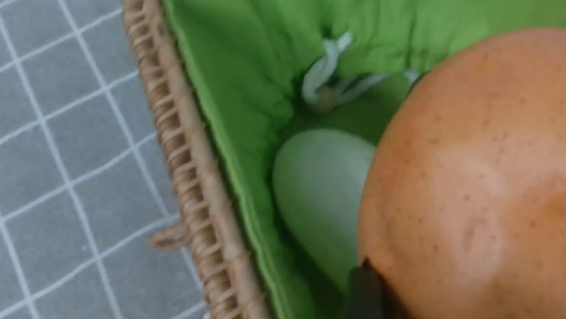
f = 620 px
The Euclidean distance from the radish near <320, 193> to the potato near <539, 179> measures 0.170 m.
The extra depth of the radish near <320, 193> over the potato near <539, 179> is 0.168 m.
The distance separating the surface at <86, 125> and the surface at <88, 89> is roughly 0.025 m.
